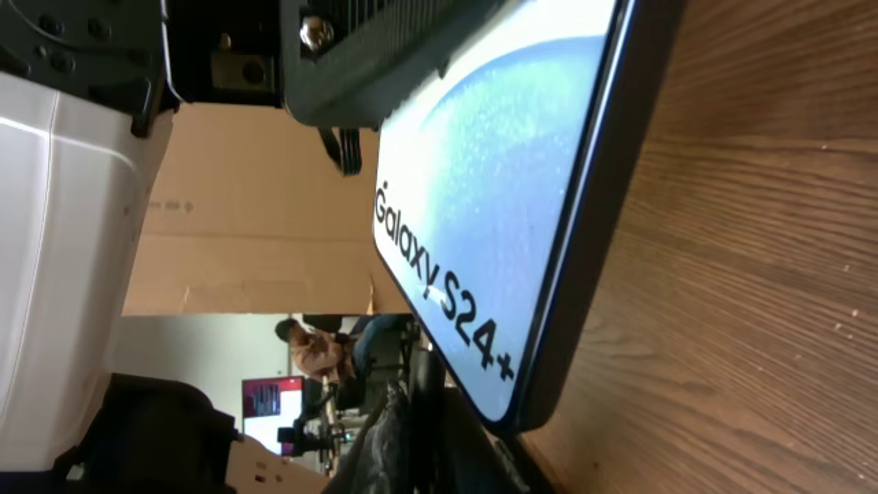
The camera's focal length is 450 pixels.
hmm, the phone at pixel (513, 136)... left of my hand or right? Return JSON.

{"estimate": "right"}

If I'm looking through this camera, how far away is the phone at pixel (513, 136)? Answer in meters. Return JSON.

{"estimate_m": 0.056}

